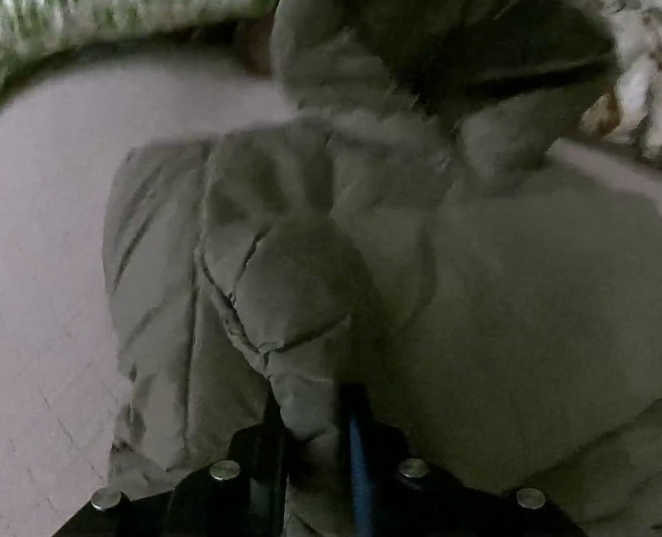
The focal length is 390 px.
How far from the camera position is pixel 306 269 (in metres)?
0.144

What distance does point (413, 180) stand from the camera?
0.828 ft

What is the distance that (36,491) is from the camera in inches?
5.29

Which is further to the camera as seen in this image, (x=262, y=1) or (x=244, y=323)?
(x=262, y=1)

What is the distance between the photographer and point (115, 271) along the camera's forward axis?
0.164m

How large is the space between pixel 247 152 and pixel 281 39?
0.108 m

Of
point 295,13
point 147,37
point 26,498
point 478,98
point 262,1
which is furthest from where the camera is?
point 147,37

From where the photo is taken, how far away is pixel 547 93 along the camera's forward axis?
28.6 cm

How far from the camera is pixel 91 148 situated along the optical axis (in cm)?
26.6

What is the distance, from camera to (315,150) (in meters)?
0.233

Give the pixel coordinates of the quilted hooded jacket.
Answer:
(502, 291)

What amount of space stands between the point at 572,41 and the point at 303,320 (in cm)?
28.2

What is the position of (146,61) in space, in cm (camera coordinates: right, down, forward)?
(-19.2, -22.6, 33.6)

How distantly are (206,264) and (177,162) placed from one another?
0.074 m

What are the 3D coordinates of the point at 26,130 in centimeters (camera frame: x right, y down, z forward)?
(-27.9, -13.6, 26.1)

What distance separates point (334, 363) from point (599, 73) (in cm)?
35.1

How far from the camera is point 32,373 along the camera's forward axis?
0.169 metres

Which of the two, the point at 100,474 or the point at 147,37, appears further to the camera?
the point at 147,37
